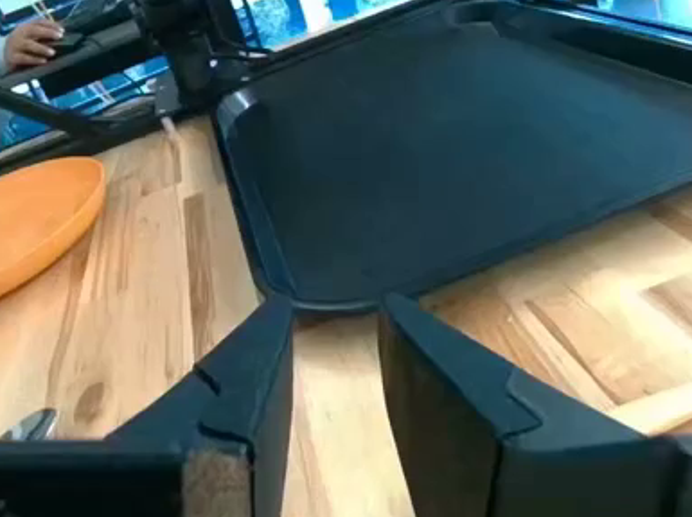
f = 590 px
> Which side edge, right or left, would the tan handle @ (656, 413) leave the frame through if it took the shortest horizontal path out?
Right.
> If you kept only the pixel columns with index above width / 2, would the tan handle @ (656, 413) still be visible?
Yes.
